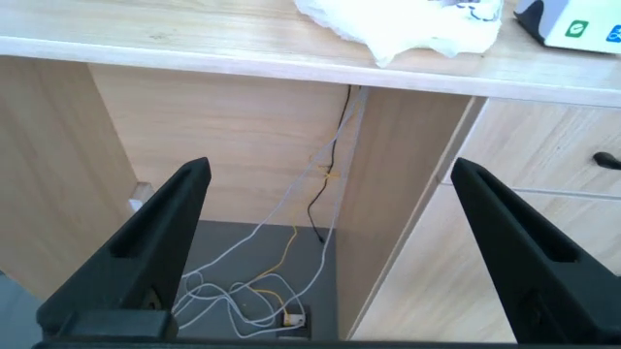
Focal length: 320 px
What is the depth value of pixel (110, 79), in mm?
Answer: 899 mm
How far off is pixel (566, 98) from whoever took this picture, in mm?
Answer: 345 mm
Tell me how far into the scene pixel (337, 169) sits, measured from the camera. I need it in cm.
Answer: 109.9 cm
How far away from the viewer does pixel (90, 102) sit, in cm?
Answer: 89.9 cm
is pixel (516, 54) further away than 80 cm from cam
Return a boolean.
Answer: False
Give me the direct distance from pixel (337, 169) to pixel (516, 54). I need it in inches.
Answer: 29.2 in
